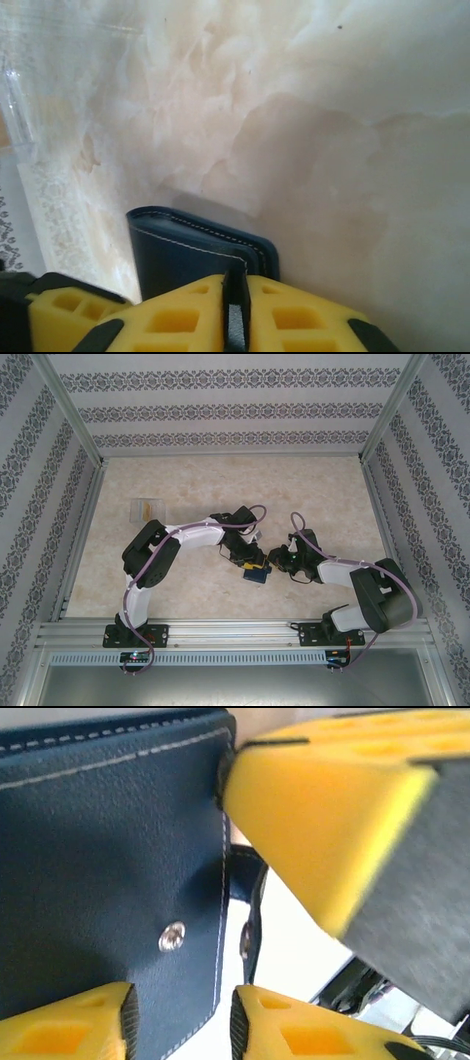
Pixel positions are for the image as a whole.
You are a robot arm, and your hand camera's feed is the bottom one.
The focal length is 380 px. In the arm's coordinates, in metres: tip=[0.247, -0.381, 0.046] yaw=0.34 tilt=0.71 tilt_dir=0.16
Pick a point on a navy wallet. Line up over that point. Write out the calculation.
Navy wallet: at (52, 868)
Going straight down, the gripper lands at: (157, 975)
Offset right in the picture ≈ -0.021 m
Offset up in the picture ≈ 0.040 m
Picture right, in the arm's axes = (cos(yaw), sin(yaw)) = (cos(0.34), sin(0.34)) = (0.943, 0.333)
Picture up, in the arm's axes = (-sin(yaw), cos(yaw)) = (-0.333, 0.943)
Move = offset right × picture right + offset up × picture up = -0.021 × (0.943, 0.333) + 0.040 × (-0.333, 0.943) = (-0.033, 0.031) m
Goal = tip + move = (0.247, -0.381) + (-0.033, 0.031) = (0.214, -0.350) m
Length of the move = √((-0.033)² + 0.031²) = 0.045 m
Lined up already (within 0.02 m)? 0.045 ≥ 0.02, so no
